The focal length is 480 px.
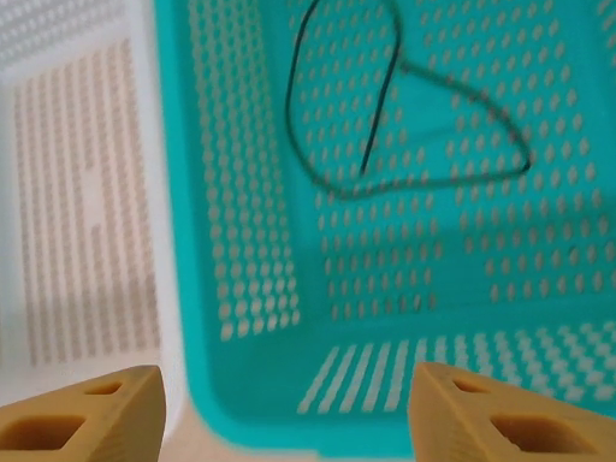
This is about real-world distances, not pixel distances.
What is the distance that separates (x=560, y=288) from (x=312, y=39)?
0.749ft

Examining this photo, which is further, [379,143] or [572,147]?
[379,143]

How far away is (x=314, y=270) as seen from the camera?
320mm

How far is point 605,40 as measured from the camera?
0.27m

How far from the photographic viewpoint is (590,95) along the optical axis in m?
0.28

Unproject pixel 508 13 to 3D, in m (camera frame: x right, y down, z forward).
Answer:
(0.125, -0.136, 0.297)

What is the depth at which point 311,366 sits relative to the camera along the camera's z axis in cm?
27.4

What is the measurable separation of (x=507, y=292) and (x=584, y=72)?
0.14 m

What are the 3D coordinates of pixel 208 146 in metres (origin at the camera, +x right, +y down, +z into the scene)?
(-0.055, -0.047, 0.260)

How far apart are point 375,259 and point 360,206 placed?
3.6 centimetres

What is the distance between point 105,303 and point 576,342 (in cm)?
32.1

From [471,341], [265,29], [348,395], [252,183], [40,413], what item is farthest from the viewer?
[265,29]

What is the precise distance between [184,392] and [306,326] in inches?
3.92

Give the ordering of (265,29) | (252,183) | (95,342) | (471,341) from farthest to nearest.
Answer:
(95,342)
(265,29)
(252,183)
(471,341)

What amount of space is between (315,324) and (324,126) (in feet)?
0.44

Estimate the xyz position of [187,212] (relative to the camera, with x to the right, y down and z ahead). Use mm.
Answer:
(-62, -10, 239)

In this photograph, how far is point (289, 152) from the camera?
0.33 m

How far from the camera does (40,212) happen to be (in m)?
0.40

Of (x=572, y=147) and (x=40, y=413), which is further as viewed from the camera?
(x=572, y=147)

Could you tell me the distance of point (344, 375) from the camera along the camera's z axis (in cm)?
25.7

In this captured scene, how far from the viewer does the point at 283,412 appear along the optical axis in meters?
0.23

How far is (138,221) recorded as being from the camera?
0.37m

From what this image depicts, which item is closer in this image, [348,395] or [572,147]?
[348,395]
